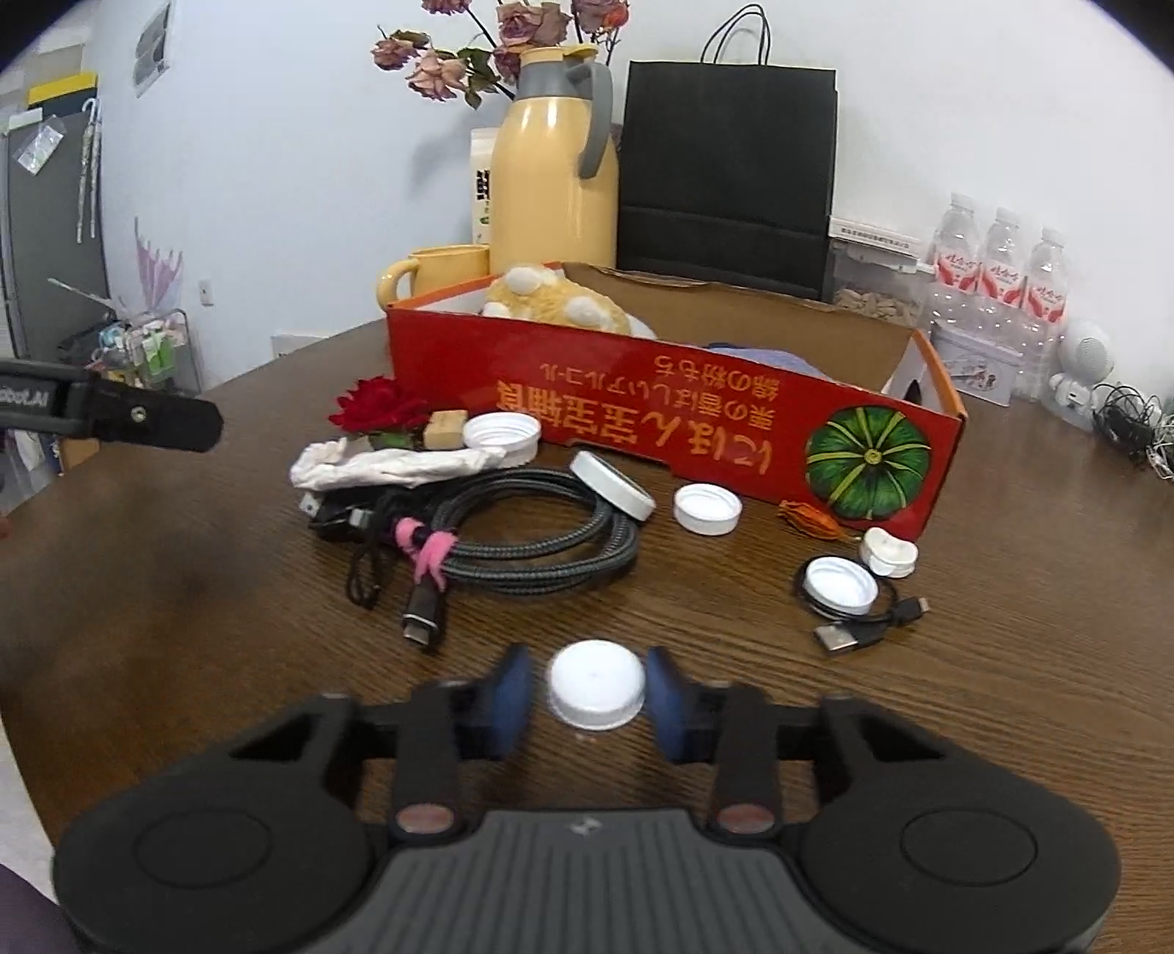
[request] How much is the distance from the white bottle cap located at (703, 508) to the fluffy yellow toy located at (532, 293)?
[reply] It comes to 18.5cm.
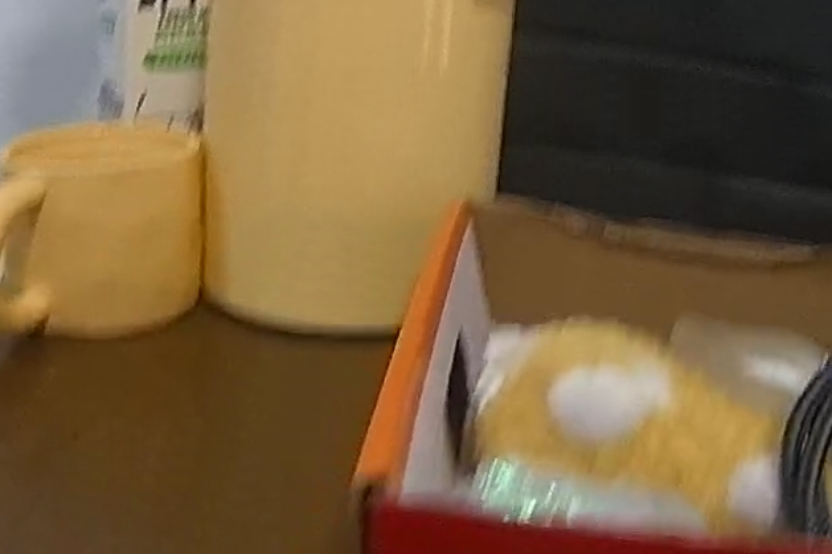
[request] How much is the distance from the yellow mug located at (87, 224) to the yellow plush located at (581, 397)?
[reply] It comes to 25.1cm.
